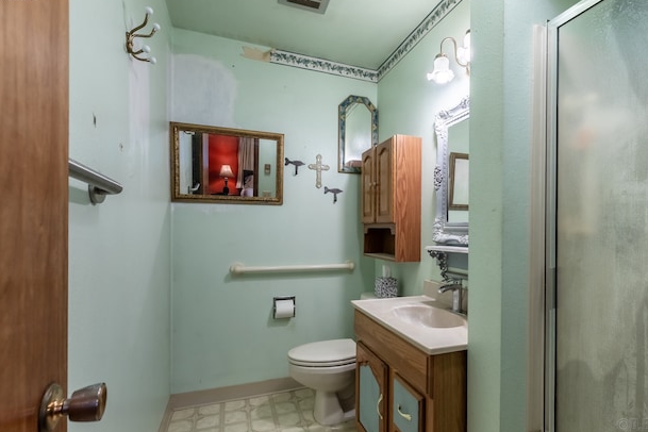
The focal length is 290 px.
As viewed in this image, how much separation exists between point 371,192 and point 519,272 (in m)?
1.26

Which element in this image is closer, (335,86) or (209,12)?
(209,12)

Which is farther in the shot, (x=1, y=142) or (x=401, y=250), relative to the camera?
(x=401, y=250)

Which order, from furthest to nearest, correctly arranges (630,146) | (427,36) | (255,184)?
(255,184)
(427,36)
(630,146)

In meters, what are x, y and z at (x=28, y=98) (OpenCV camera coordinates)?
(-0.35, -0.14, 0.35)

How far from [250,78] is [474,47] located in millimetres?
1623

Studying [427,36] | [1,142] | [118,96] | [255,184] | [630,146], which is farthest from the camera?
[255,184]

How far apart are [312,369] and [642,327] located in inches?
58.4

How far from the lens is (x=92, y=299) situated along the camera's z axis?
2.63ft

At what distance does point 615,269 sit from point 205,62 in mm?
2397

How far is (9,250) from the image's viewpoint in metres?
0.32

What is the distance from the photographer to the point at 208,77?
6.68 feet

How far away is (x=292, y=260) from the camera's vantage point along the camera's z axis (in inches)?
87.5

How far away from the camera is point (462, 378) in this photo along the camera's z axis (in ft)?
3.29

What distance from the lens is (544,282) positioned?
2.96 ft

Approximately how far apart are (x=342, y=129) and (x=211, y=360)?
6.49ft

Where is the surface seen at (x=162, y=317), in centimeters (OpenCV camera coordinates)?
(-95, 60, 173)

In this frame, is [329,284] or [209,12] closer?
[209,12]

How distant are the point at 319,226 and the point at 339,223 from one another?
0.17 metres

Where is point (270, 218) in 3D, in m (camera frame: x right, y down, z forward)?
(-0.40, 0.02, 2.18)

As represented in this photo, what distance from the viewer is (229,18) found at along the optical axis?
1868 mm

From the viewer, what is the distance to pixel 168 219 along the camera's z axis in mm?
1923

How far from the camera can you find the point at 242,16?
1840 mm
